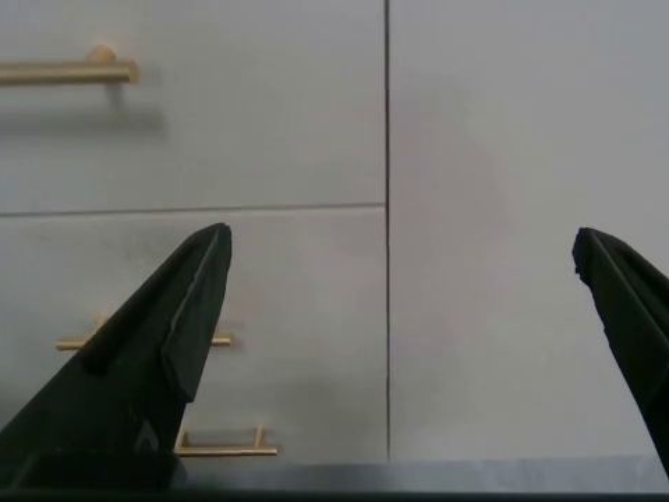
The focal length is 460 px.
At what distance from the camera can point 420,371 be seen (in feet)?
1.552

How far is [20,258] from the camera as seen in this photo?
36.0 cm

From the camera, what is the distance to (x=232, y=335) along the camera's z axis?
1.408 feet

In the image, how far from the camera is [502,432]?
59.3 cm

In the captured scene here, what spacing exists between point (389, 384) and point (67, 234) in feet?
1.093

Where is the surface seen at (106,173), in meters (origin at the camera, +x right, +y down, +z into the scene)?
(-0.143, -0.049, 0.300)

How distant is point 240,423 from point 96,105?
16.53 inches

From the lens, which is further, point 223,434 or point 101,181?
point 223,434

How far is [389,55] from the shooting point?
0.237 meters

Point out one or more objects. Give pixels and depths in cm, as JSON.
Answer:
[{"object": "gold handle", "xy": [35, 69], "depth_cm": 23.9}]

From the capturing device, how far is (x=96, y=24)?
0.234m

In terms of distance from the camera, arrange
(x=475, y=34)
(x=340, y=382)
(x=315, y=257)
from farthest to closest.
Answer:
(x=340, y=382) > (x=315, y=257) > (x=475, y=34)

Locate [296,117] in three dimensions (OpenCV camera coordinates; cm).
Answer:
(-2.2, -7.7, 26.6)

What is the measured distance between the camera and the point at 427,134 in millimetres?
271

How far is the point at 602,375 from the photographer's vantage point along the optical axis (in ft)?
1.592

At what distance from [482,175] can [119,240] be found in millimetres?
261

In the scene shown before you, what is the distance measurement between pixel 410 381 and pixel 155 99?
367 millimetres

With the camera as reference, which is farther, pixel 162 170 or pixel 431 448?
pixel 431 448
